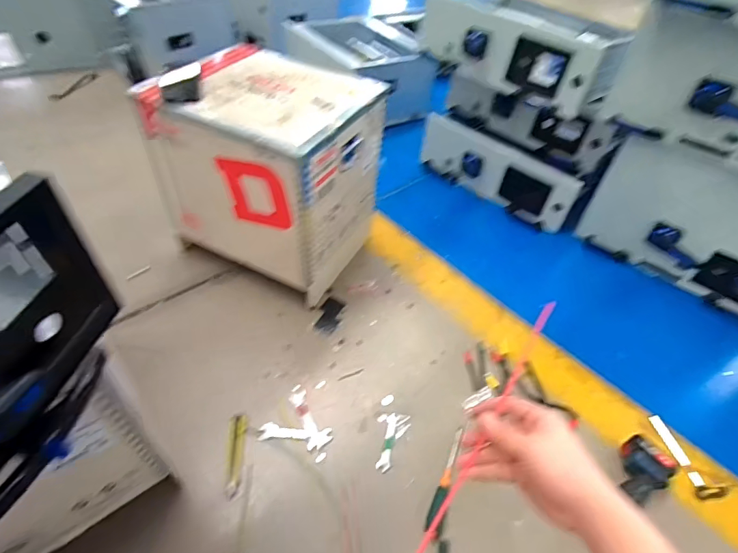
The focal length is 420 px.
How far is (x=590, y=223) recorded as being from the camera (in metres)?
1.357

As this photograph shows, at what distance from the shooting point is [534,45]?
1.172m

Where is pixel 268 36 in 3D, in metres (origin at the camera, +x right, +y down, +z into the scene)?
(-0.482, -1.149, 2.027)

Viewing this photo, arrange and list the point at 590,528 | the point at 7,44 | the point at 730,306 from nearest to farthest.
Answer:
1. the point at 590,528
2. the point at 730,306
3. the point at 7,44

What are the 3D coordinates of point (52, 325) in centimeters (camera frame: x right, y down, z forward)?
(-31.2, 4.8, 41.7)

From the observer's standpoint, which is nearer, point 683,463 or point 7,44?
point 683,463

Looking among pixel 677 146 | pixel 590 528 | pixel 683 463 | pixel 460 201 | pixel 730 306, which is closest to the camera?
pixel 590 528

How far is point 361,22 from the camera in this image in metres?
2.064

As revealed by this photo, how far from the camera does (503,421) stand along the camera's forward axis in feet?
1.483

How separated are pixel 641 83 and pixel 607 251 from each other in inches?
19.62

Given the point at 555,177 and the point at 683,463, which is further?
the point at 555,177

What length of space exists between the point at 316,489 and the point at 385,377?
11.22 inches

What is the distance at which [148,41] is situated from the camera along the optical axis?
1.789 meters

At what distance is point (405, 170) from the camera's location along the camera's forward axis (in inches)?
65.00

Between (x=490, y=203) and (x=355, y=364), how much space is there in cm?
80.9

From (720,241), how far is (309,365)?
1.136 metres

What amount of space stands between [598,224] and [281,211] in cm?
100.8

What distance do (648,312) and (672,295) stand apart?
8.7 cm

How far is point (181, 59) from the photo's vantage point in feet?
6.235

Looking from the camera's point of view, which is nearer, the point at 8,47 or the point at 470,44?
the point at 470,44

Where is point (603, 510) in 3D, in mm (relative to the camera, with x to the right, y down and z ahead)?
(202, 201, 364)

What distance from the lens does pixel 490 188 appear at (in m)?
1.471

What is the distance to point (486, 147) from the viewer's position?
4.584 feet
